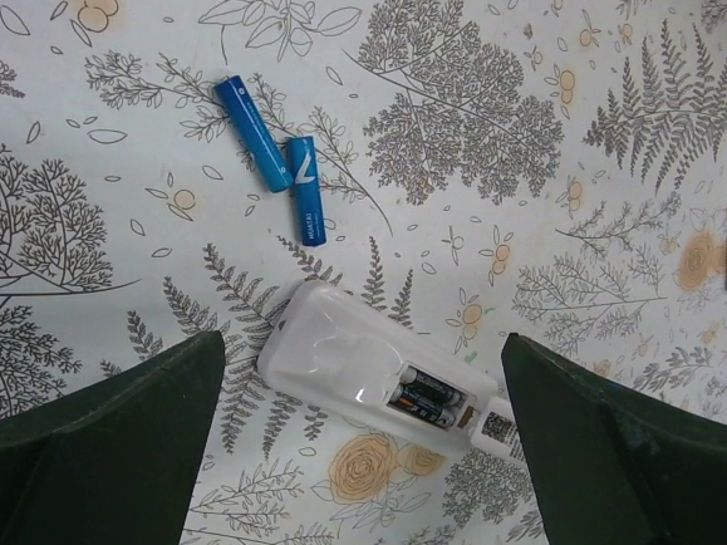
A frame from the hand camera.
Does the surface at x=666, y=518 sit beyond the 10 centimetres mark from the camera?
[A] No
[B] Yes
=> A
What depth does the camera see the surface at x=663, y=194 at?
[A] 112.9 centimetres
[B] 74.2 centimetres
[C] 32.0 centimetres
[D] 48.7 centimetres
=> C
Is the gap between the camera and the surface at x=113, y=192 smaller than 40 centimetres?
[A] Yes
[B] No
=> A
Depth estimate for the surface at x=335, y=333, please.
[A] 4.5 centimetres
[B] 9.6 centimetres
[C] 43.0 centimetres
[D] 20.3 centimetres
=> D
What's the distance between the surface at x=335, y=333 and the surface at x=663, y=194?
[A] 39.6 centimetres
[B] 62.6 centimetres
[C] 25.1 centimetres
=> C
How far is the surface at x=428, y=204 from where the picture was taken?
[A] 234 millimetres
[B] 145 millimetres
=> A
